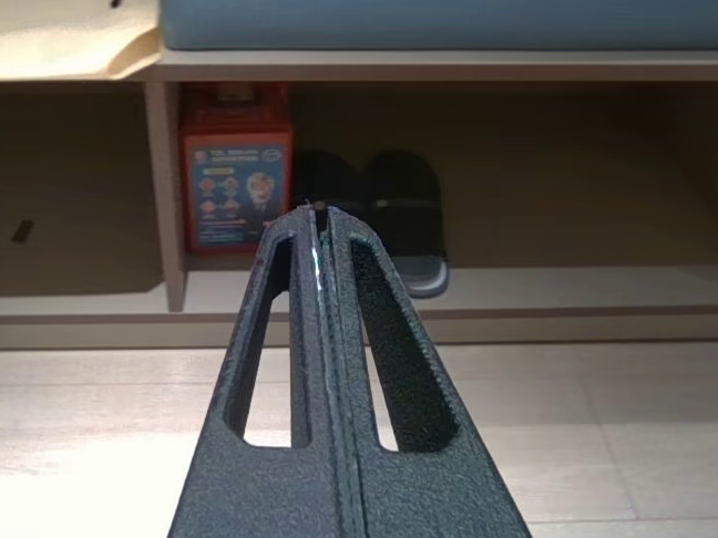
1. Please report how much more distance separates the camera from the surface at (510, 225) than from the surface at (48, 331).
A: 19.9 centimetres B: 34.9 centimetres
A
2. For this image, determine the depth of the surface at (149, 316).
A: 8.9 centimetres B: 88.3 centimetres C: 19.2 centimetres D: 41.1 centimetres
B
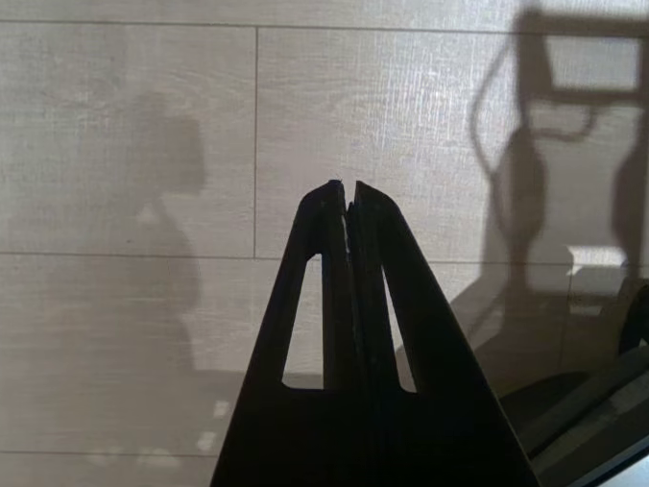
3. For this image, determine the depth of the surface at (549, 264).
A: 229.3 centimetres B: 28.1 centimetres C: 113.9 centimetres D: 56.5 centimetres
D
